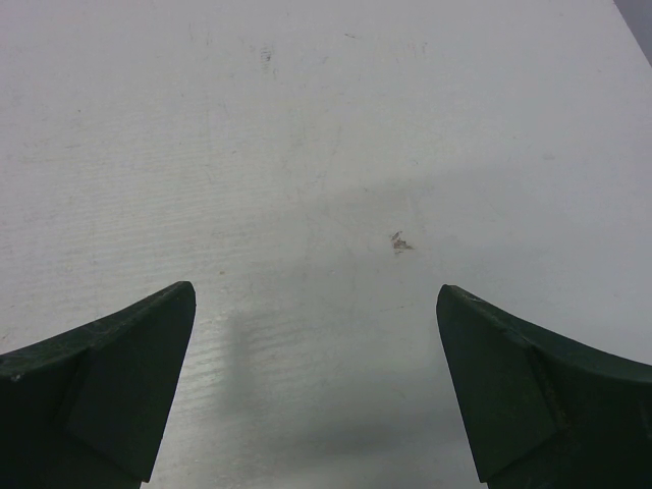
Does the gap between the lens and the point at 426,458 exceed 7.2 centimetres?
yes
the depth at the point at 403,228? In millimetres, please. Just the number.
208
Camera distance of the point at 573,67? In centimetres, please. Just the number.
24.7
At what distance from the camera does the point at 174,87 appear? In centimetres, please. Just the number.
23.6
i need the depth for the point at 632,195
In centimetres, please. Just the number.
21.7
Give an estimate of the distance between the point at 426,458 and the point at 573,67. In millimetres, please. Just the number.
243
